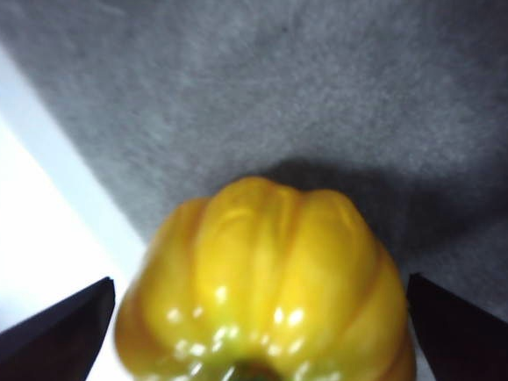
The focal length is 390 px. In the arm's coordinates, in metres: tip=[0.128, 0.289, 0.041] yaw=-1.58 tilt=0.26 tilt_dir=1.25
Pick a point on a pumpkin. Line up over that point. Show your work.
Pumpkin: at (267, 291)
Where the gripper would land: (263, 288)
Error right in the picture ≈ 0.009 m
Error up in the picture ≈ 0.019 m
Picture right, in the arm's axes = (cos(yaw), sin(yaw)) = (cos(-1.58), sin(-1.58)) = (-0.009, -1.000)
Picture up, in the arm's axes = (-sin(yaw), cos(yaw)) = (1.000, -0.009)
Move = error right × picture right + error up × picture up = 0.009 × (-0.009, -1.000) + 0.019 × (1.000, -0.009) = (0.019, -0.009) m
New position = tip + move = (0.128, 0.289) + (0.019, -0.009) = (0.147, 0.280) m
Distance to move = √(0.019² + (-0.009)²) = 0.021 m
Lined up before the move (within 0.02 m)? 0.021 ≥ 0.02, so no
